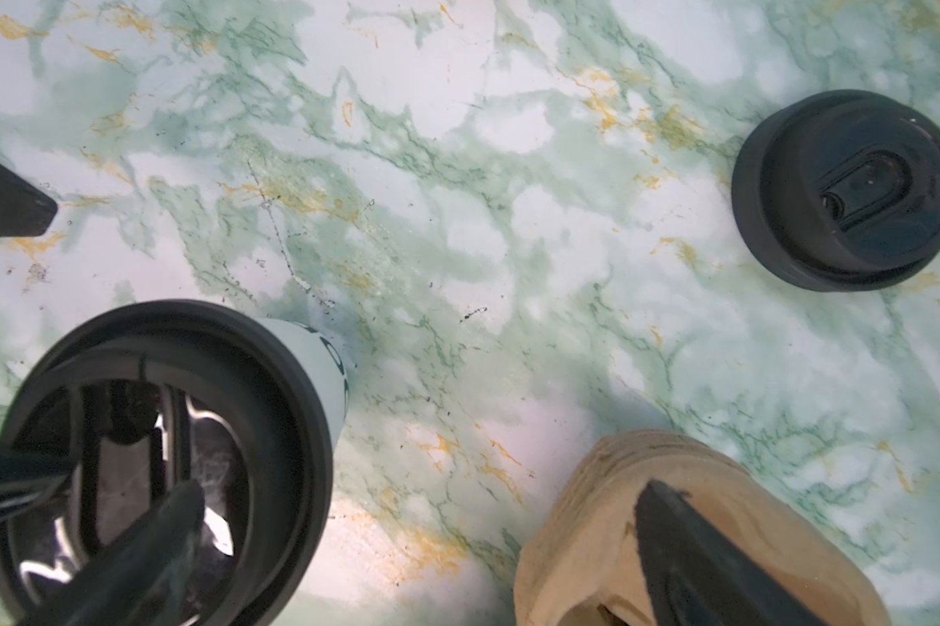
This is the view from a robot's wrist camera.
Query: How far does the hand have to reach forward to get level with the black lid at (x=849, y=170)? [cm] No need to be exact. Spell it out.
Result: Fourteen centimetres
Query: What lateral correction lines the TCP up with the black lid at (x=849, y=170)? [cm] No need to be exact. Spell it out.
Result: Twenty centimetres right
